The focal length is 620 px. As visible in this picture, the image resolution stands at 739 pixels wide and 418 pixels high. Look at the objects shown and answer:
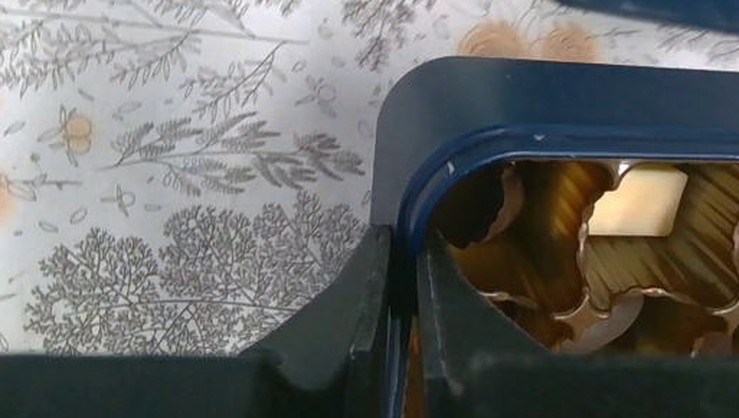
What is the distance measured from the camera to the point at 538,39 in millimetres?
303

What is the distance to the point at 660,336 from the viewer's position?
0.178m

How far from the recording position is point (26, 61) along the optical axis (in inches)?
10.44

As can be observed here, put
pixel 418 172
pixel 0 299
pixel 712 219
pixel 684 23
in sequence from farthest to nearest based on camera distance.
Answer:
pixel 684 23 > pixel 0 299 > pixel 712 219 > pixel 418 172

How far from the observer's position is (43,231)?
26.3 cm

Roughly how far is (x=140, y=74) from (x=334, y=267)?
0.392 feet

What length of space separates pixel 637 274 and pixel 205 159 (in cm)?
18.4

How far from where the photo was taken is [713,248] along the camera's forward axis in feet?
0.552

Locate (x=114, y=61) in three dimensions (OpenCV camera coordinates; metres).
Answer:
(-0.110, -0.064, 0.271)

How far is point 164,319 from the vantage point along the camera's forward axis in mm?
269

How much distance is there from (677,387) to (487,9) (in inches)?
11.47

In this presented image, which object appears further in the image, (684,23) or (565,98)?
(684,23)

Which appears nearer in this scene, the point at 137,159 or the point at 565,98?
the point at 565,98

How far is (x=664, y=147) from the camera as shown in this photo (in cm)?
11.9

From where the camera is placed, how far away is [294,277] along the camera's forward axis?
27.8 cm

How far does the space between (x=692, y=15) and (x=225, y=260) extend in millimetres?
271

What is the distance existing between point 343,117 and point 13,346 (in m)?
0.163

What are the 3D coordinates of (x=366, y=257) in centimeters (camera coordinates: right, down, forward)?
(0.0, 0.9, 12.2)

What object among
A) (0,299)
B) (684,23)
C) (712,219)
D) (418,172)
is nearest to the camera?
(418,172)

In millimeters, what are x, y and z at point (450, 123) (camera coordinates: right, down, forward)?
(17, -18, 128)

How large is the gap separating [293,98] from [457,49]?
0.273 ft

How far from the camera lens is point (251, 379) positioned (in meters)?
0.034
